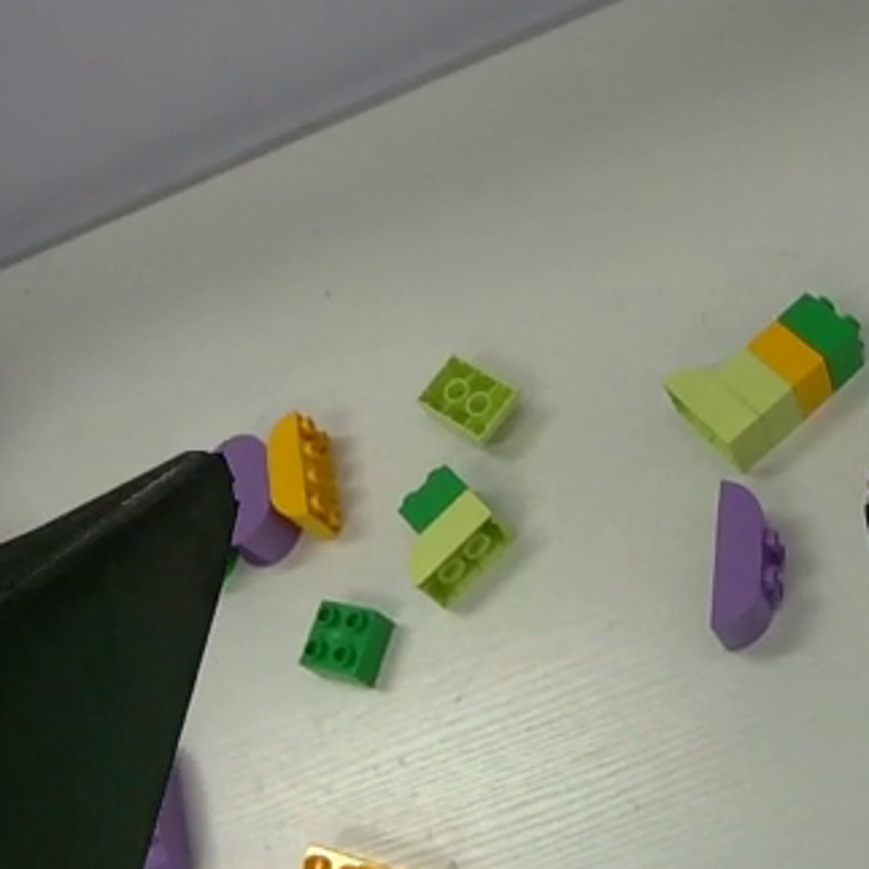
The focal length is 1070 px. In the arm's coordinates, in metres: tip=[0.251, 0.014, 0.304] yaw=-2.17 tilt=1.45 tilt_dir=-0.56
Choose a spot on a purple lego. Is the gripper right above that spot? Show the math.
Purple lego: at (748, 549)
Spot straight below the gripper: (833, 822)
Offset right in the image ≈ -0.016 m
Offset up in the image ≈ 0.097 m
Image right, in the arm's axes = (cos(yaw), sin(yaw)) = (cos(-2.17), sin(-2.17)) = (-0.564, -0.826)
Image up, in the arm's axes = (-sin(yaw), cos(yaw)) = (0.826, -0.564)
Move = offset right × image right + offset up × image up = -0.016 × (-0.564, -0.826) + 0.097 × (0.826, -0.564) = (0.089, -0.041) m
Goal = tip + move = (0.251, 0.014) + (0.089, -0.041) = (0.340, -0.027) m
Distance to move = √(0.089² + (-0.041)²) = 0.098 m
Lined up (within 0.02 m)? 0.098 ≥ 0.02, so no
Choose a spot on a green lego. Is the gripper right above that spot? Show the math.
Green lego: at (352, 635)
Spot straight below the gripper: (833, 822)
Offset right in the image ≈ -0.200 m
Offset up in the image ≈ 0.086 m
Image right, in the arm's axes = (cos(yaw), sin(yaw)) = (cos(-2.17), sin(-2.17)) = (-0.564, -0.826)
Image up, in the arm's axes = (-sin(yaw), cos(yaw)) = (0.826, -0.564)
Move = offset right × image right + offset up × image up = -0.200 × (-0.564, -0.826) + 0.086 × (0.826, -0.564) = (0.184, 0.117) m
Goal = tip + move = (0.251, 0.014) + (0.184, 0.117) = (0.435, 0.131) m
Distance to move = √(0.184² + 0.117²) = 0.218 m
Lined up (within 0.02 m)? 0.218 ≥ 0.02, so no
